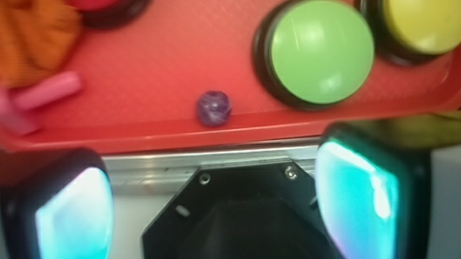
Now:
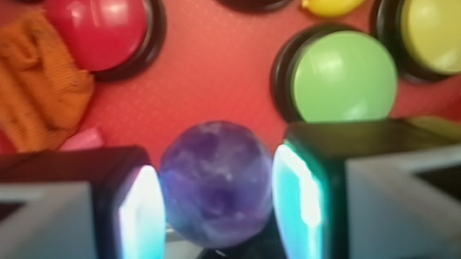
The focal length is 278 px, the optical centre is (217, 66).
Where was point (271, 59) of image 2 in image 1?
[256, 27]
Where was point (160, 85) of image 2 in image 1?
[145, 39]
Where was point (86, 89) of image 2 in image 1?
[72, 27]
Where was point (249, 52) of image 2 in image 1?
[235, 17]
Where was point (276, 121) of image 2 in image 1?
[254, 88]
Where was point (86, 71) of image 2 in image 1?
[74, 8]
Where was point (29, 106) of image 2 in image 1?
[16, 37]
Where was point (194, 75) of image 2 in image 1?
[179, 33]
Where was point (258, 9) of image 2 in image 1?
out of view
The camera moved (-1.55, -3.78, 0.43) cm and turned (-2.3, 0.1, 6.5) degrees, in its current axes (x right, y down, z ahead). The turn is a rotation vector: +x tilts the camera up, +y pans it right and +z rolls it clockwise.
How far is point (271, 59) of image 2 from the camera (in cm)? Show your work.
Match in image 1: (256, 27)
Lens distortion: small
Without the rotation = (256, 27) rotated by (2.3, -0.1, -6.5) degrees = (250, 11)
Parallax in y = 11 - 59 = -48 px
Pixels from centre = 11 - 66 = -55 px
Depth = (focal length * move down - pixels from centre * move ahead) / parallax = (278 * (-3.78) - (-55) * 0.43) / (-48) = (-1050.84 - (-23.65)) / (-48) = -1027.19 / (-48) = 21.4 cm
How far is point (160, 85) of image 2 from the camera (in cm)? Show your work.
Match in image 1: (145, 39)
Lens distortion: small
Without the rotation = (145, 39) rotated by (2.3, -0.1, -6.5) degrees = (141, 36)
Parallax in y = 36 - 85 = -49 px
Pixels from centre = 36 - 66 = -30 px
Depth = (focal length * move down - pixels from centre * move ahead) / parallax = (278 * (-3.78) - (-30) * 0.43) / (-49) = (-1050.84 - (-12.9)) / (-49) = -1037.94 / (-49) = 21.2 cm
